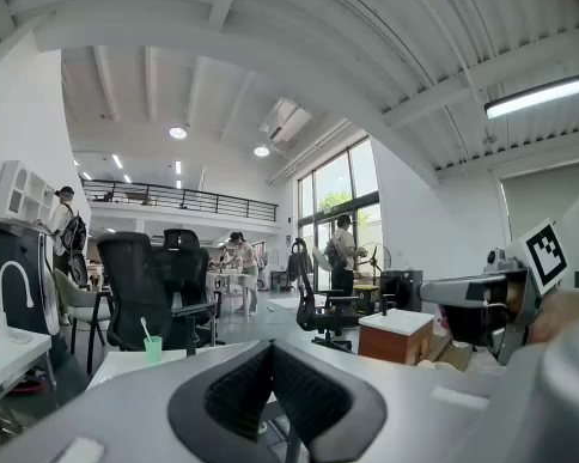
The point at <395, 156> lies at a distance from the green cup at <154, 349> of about 4.81 m.
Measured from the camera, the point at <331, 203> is 5.69 m away.
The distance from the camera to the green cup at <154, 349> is 0.47 m.
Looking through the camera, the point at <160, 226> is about 5.04 m away.
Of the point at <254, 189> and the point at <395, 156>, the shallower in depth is the point at <395, 156>.
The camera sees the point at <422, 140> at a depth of 2.24 m.
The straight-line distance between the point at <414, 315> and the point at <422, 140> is 2.40 m.
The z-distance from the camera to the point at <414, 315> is 1.35 m.
